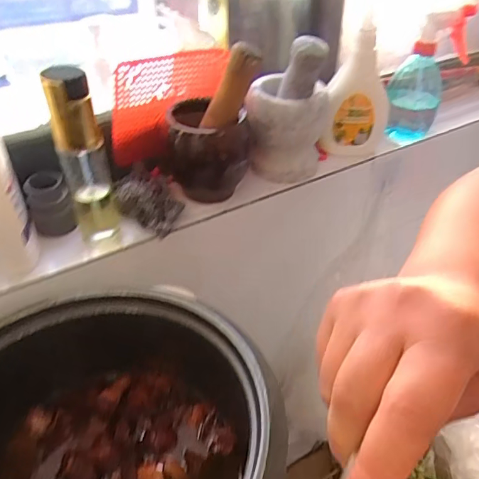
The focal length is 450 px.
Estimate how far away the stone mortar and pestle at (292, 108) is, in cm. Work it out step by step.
Opposite edges: (299, 36), (299, 182)
True size ≈ 18.1 cm
Apparent size = 182 - 36 = 146 px
Distance = focal length × true size / apparent size = 450 × 18.1 / 146 = 55.8 cm
